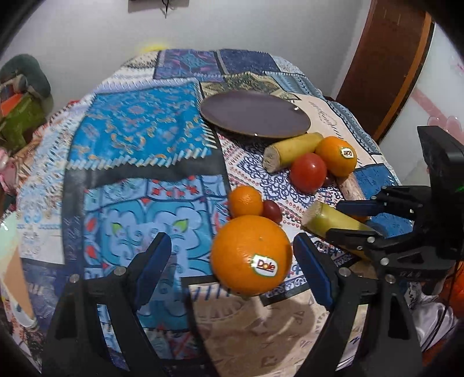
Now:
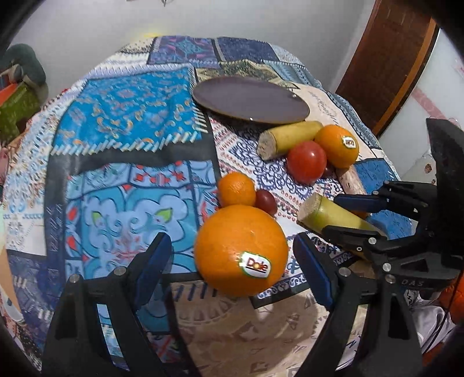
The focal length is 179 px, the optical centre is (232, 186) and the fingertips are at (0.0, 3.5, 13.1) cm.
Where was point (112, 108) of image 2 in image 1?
[124, 124]
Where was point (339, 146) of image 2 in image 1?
[338, 157]
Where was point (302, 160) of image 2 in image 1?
[304, 171]
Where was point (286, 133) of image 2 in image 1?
[288, 147]
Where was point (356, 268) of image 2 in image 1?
[356, 269]
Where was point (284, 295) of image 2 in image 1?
[290, 293]
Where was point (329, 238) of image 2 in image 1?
[332, 240]
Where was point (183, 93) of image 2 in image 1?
[191, 110]
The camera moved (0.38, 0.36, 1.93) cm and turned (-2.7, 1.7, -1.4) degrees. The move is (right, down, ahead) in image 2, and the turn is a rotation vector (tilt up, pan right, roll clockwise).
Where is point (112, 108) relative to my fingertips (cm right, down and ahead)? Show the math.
In image 1: (124, 124)
Lens distortion: too large to triangulate
Estimated depth ≈ 19.4 cm
Right of the camera ≈ -17.2 cm
Down from the camera ≈ -11.3 cm
From the fingertips = (right, down, depth) − fingertips = (-17.2, -11.3, 19.4) − (0.0, 3.5, 13.1) = (-17.2, -14.8, 6.3) cm
Between the fingers? no
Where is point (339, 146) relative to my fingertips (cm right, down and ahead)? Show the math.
In image 1: (338, 157)
Lens distortion: too large to triangulate
Estimated depth ≈ 17.6 cm
Right of the camera ≈ 12.3 cm
Down from the camera ≈ -4.7 cm
From the fingertips = (right, down, depth) − fingertips = (12.3, -4.7, 17.6) − (0.0, 3.5, 13.1) = (12.3, -8.2, 4.5) cm
Between the fingers? no
